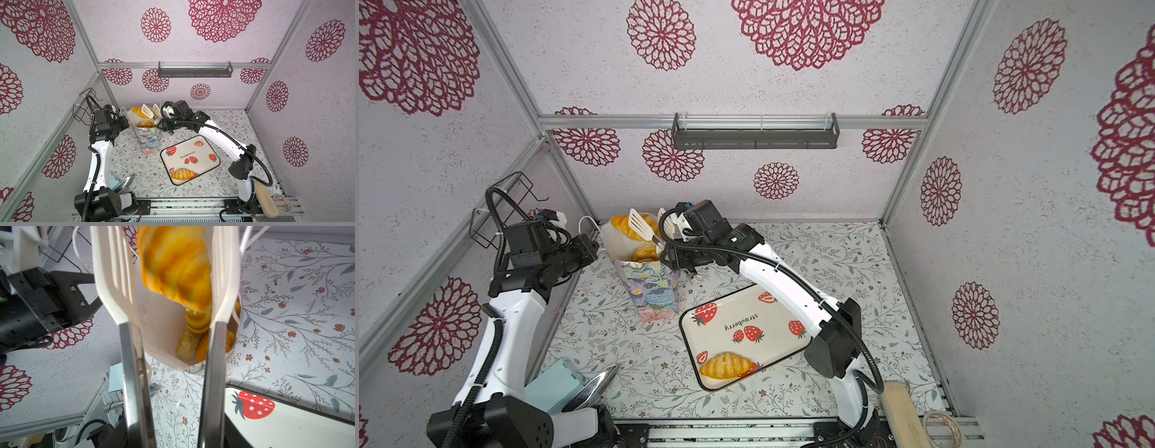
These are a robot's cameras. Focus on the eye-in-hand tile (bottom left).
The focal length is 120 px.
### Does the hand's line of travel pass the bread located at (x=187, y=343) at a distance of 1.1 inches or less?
No

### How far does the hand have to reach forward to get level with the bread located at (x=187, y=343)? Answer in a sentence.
For the fingertips to be even with the bread located at (x=187, y=343), the arm must advance 188 millimeters.

